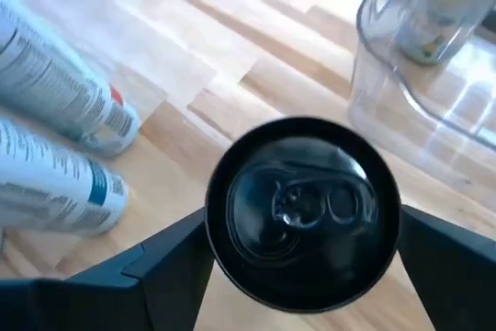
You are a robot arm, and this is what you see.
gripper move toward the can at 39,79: left: 146 millimetres, up: 43 millimetres, forward: 75 millimetres
